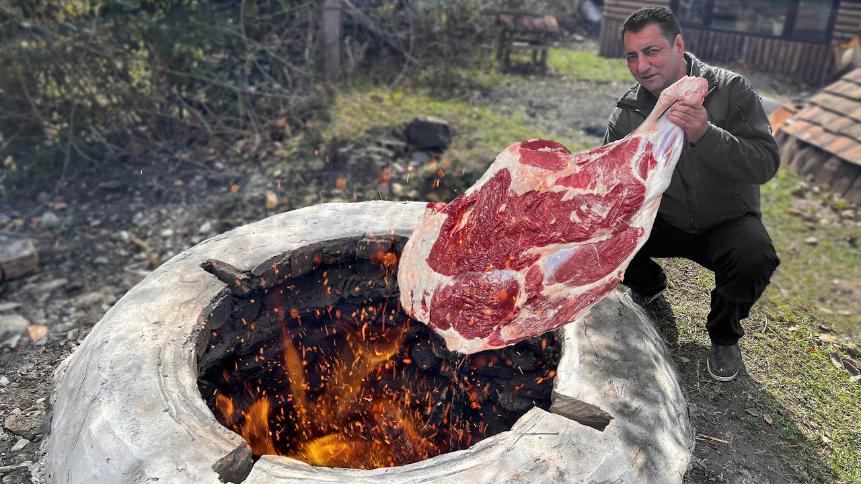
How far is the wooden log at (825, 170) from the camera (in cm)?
584.4
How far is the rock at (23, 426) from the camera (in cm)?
260.7
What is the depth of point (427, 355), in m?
2.721
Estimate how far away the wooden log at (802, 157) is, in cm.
618.8
